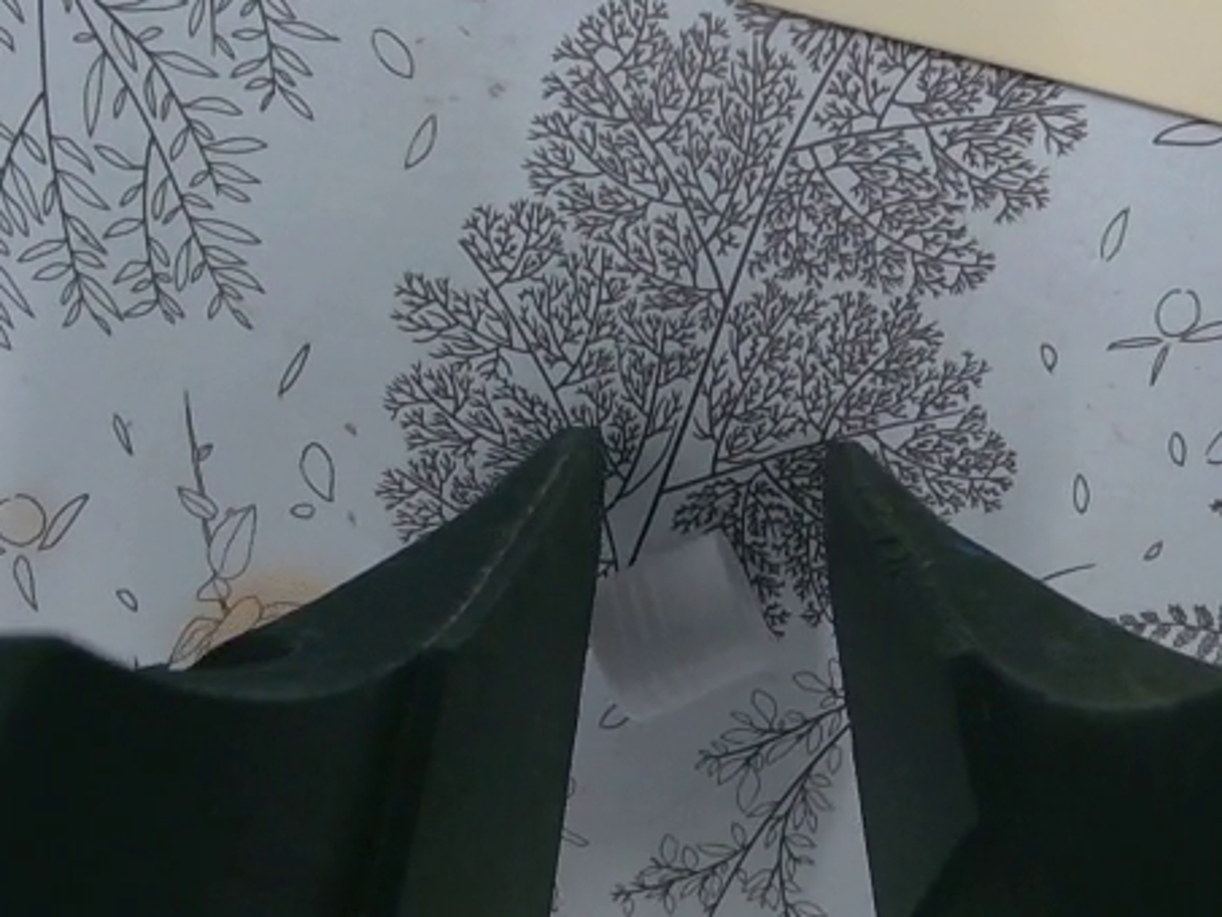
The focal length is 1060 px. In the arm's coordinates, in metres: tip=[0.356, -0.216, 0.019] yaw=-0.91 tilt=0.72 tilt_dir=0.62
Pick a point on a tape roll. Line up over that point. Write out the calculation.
Tape roll: at (678, 629)
Going straight down, the gripper lands at: (710, 453)
Error right in the image: about -0.004 m
Error up in the image: about -0.027 m
Image right, in the arm's axes = (cos(yaw), sin(yaw)) = (cos(-0.91), sin(-0.91)) = (0.614, -0.790)
Image up, in the arm's axes = (-sin(yaw), cos(yaw)) = (0.790, 0.614)
Move = error right * image right + error up * image up = -0.004 * (0.614, -0.790) + (-0.027) * (0.790, 0.614) = (-0.024, -0.013) m
Goal = tip + move = (0.356, -0.216) + (-0.024, -0.013) = (0.332, -0.229) m
Distance to move = sqrt((-0.024)^2 + (-0.013)^2) = 0.027 m
Lined up already (within 0.02 m)? 0.027 >= 0.02, so no
